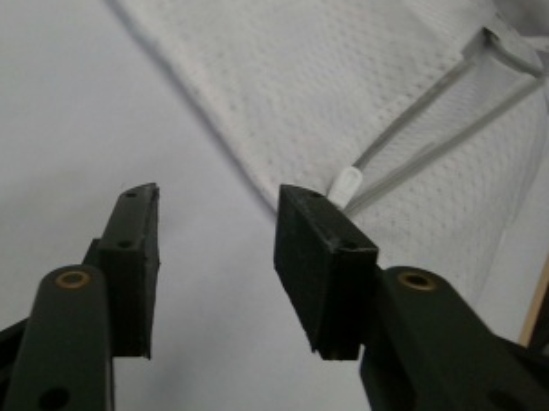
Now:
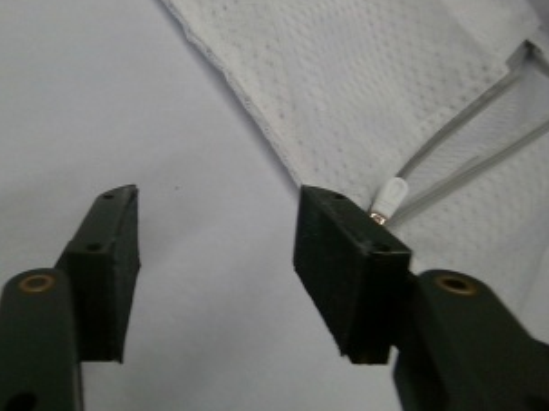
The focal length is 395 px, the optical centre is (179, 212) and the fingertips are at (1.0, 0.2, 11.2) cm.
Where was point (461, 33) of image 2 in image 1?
[417, 21]
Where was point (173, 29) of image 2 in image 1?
[118, 24]
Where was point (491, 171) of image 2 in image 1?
[445, 157]
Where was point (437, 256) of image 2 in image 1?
[393, 245]
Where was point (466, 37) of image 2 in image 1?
[422, 24]
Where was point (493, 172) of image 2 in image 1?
[447, 159]
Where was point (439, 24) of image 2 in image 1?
[395, 12]
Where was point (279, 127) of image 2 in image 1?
[230, 119]
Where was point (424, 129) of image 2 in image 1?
[382, 118]
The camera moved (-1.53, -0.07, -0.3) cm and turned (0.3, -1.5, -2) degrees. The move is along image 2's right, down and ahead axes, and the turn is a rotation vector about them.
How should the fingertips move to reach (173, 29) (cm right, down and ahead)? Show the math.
In image 1: (118, 24)
Lens distortion: small
With the camera's turn undone = (118, 24) rotated by (-0.3, 1.5, 2) degrees = (135, 25)
Disparity in x = 135 - 173 = -38 px
Pixels from centre = 135 - 179 = -44 px
Depth = (focal length * move right - pixels from centre * move ahead) / disparity = (395 * (-1.53) - (-44) * (-0.3)) / (-38) = (-604.35 - 13.2) / (-38) = -617.55 / (-38) = 16.3 cm
Right of the camera = (x - centre x) * depth / focal length = (173 - 179) * 16.3 / 395 = -0.2 cm
Down from the camera = (y - centre y) * depth / focal length = (29 - 212) * 16.3 / 395 = -7.6 cm
From the fingertips = (right, down, depth) - fingertips = (-0.2, -7.6, 16.3) - (1.0, 0.2, 11.2) = (-1.2, -7.8, 5.1) cm
If I closed now, would that point be between the fingertips? no
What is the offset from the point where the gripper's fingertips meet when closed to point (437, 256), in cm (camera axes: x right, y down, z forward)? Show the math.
In image 1: (393, 245)
Lens distortion: small
With the camera's turn undone = (393, 245) rotated by (-0.3, 1.5, 2) degrees = (405, 255)
Disparity in x = 405 - 437 = -32 px
Pixels from centre = 405 - 179 = 226 px
Depth = (focal length * move right - pixels from centre * move ahead) / disparity = (395 * (-1.53) - 226 * (-0.3)) / (-32) = (-604.35 - (-67.8)) / (-32) = -536.55 / (-32) = 16.8 cm
Right of the camera = (x - centre x) * depth / focal length = (437 - 179) * 16.8 / 395 = 11.0 cm
Down from the camera = (y - centre y) * depth / focal length = (256 - 212) * 16.8 / 395 = 1.9 cm
From the fingertips = (right, down, depth) - fingertips = (11.0, 1.9, 16.8) - (1.0, 0.2, 11.2) = (10.0, 1.7, 5.6) cm
If I closed now, would that point be between the fingertips? no
